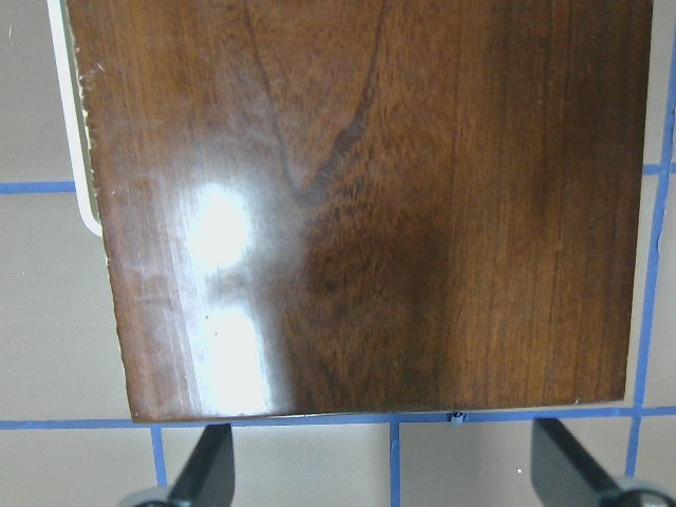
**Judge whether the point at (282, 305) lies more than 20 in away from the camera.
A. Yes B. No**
B

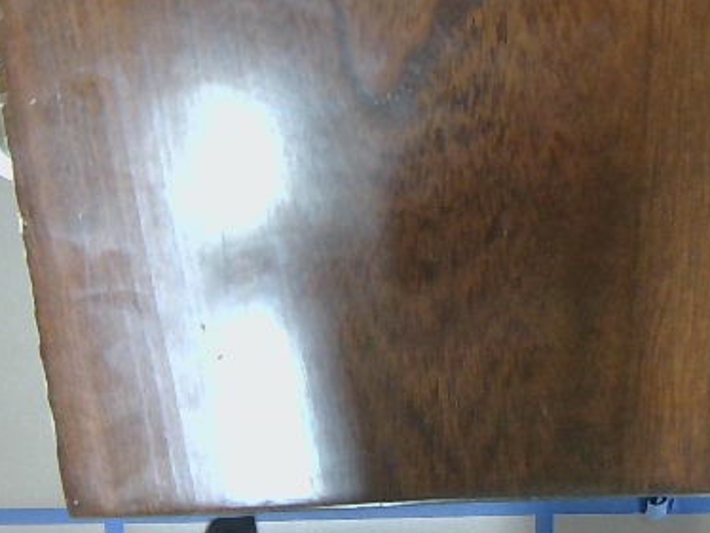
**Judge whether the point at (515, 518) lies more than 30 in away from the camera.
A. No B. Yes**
A

